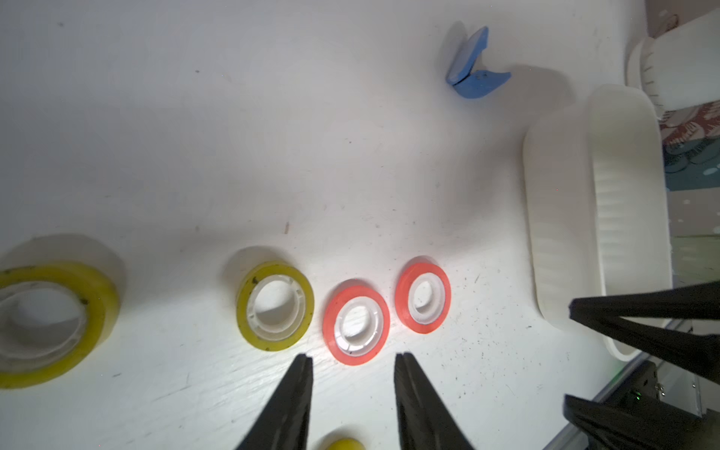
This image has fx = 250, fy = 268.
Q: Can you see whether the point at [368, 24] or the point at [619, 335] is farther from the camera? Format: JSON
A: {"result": "point at [368, 24]"}
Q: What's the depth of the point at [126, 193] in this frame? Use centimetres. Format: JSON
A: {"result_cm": 13.5}
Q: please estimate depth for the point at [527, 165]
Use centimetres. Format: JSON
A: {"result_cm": 27.2}
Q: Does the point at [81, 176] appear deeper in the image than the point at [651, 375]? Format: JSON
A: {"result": false}
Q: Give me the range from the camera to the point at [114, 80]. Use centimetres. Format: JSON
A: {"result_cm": 13.4}
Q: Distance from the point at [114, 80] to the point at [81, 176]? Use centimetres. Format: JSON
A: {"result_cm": 5.1}
